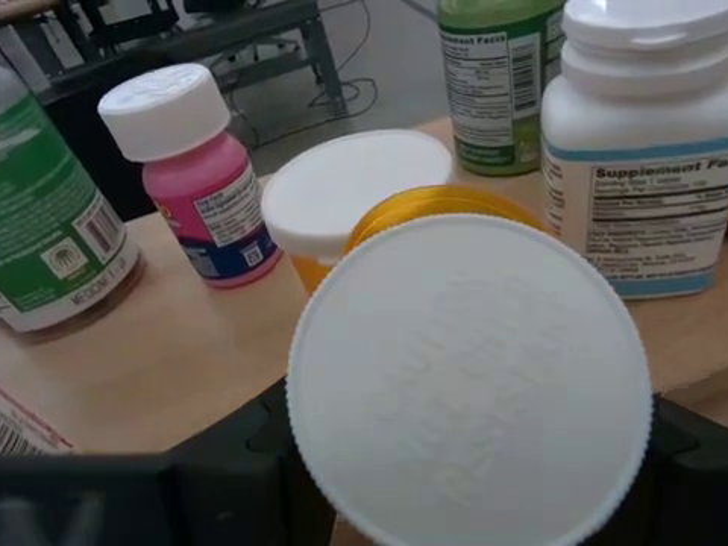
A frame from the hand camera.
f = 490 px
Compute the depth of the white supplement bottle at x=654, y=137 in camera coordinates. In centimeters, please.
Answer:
11.1 cm
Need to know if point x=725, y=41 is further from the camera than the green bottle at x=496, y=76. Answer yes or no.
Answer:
No
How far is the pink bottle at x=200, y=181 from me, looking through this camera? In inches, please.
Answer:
6.8 in
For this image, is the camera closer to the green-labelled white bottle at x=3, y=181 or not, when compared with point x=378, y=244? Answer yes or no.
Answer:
No
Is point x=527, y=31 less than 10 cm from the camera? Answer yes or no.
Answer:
No
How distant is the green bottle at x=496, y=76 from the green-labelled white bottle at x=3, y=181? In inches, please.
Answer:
7.0 in
